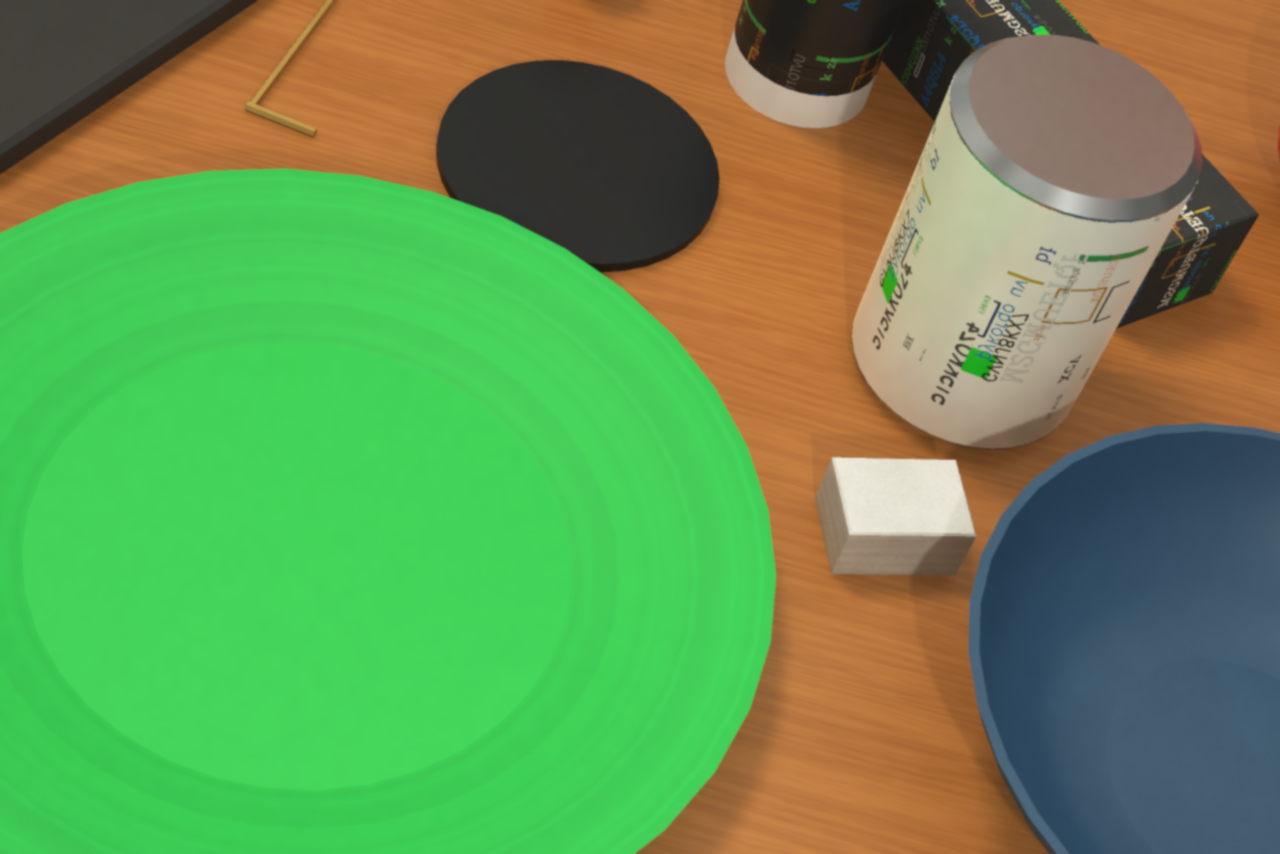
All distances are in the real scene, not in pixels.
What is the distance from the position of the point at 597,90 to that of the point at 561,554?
194mm

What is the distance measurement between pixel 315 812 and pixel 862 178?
0.31 meters

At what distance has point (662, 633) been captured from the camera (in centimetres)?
57.8

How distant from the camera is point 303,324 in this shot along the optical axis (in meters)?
0.63

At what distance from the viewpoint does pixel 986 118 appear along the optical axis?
0.59 m

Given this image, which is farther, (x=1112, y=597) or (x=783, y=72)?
(x=783, y=72)

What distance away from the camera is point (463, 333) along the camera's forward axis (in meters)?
0.64

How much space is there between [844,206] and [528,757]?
9.82 inches

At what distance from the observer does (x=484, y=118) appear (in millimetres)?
702

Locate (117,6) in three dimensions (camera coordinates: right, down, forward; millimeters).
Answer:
(-169, -136, 690)

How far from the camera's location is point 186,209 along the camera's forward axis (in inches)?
24.87

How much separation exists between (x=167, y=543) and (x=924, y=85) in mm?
324

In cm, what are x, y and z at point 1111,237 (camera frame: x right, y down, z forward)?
(12.9, -5.2, 58.3)

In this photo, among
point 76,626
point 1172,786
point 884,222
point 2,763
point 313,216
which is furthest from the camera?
point 884,222

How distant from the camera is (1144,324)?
2.325 ft

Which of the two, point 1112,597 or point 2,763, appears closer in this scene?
point 2,763

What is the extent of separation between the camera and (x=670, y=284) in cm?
67.8
